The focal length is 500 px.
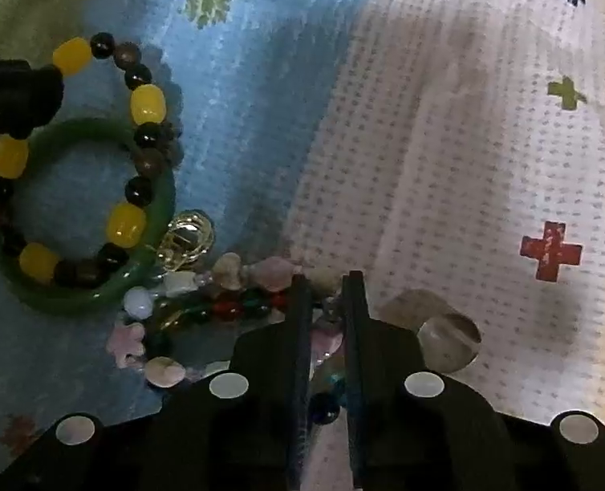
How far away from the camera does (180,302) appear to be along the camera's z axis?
14.9 centimetres

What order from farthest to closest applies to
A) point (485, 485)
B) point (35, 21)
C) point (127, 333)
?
point (35, 21), point (127, 333), point (485, 485)

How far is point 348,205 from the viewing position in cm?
15.5

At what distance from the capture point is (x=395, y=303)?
0.481 feet

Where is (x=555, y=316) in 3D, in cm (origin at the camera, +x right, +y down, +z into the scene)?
(7.9, 2.5, 14.0)

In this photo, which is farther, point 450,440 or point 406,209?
point 406,209

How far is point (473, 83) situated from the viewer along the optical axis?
0.160 m

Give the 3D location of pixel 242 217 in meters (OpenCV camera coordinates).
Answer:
(-0.019, -0.009, 0.157)

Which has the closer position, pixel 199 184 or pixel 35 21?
pixel 199 184

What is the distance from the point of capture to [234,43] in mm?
173

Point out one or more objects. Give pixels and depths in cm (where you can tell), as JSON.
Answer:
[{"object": "multicoloured stone bracelet", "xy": [207, 300]}, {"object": "gold-coloured charm", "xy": [187, 243], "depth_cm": 15.6}, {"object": "clear stone", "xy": [444, 332]}]

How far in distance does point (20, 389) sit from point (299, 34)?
0.538 feet

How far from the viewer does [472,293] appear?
0.475ft

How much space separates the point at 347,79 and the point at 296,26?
0.100 feet

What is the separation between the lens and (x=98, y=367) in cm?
14.9

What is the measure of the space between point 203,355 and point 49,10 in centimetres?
16.7

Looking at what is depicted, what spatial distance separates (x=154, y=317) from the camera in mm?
148

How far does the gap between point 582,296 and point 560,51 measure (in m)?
0.094
